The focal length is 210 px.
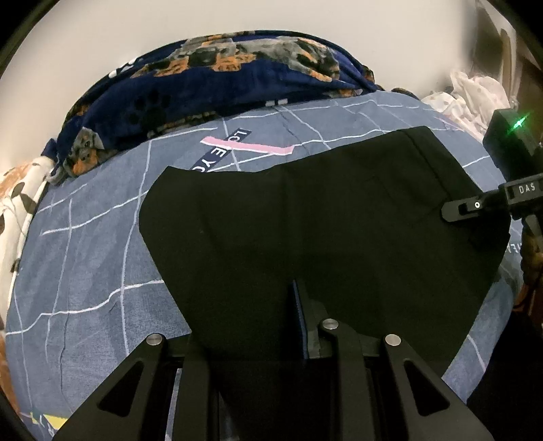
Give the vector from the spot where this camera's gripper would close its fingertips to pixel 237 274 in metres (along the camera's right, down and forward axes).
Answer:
(-0.020, -0.008, -0.011)

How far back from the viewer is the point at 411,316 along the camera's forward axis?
11.1cm

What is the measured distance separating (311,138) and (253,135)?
8.3cm

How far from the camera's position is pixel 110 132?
25.0 centimetres

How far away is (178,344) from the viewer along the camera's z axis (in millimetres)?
70

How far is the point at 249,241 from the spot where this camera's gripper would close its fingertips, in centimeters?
3.1

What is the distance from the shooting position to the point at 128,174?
0.234 m

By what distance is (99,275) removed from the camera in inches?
5.72

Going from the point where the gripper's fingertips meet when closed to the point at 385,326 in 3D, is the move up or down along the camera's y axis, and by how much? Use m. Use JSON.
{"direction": "down", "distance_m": 0.028}

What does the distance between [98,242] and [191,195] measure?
0.463 feet

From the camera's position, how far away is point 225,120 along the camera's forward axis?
30.9cm

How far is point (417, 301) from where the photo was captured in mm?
116

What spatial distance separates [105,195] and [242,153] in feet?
0.645

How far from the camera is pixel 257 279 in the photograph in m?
0.120

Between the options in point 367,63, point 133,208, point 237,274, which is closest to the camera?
point 237,274

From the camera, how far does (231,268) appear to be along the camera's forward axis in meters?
0.121

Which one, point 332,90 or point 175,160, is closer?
point 175,160

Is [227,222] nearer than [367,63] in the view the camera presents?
Yes

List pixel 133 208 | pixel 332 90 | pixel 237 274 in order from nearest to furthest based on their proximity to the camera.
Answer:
1. pixel 237 274
2. pixel 133 208
3. pixel 332 90

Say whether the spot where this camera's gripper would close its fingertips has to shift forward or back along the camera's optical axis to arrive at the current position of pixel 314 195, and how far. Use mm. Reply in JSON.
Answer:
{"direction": "forward", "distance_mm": 29}

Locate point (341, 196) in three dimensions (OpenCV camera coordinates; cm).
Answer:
(5.6, -2.6, 16.0)

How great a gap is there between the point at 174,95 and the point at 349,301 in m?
0.367

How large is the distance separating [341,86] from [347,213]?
0.396 m

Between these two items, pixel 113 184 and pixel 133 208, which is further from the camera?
pixel 113 184

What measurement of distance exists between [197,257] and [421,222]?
180 mm

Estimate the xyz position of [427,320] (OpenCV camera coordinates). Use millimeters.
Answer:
(111, 65, 107)

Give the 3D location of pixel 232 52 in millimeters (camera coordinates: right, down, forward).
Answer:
(-72, -325, 275)
